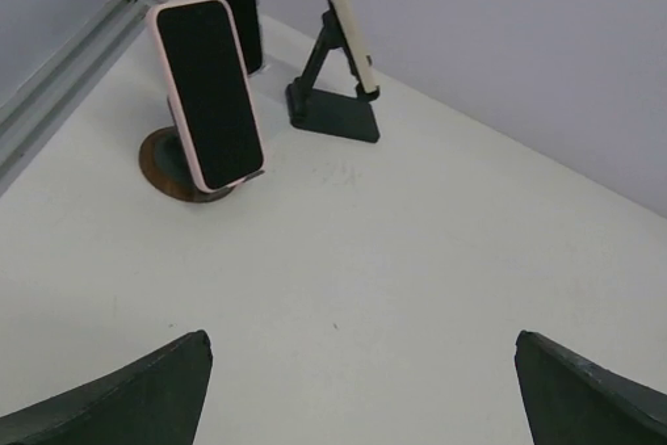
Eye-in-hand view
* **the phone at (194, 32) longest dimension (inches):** 5.8
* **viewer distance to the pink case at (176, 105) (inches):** 16.0
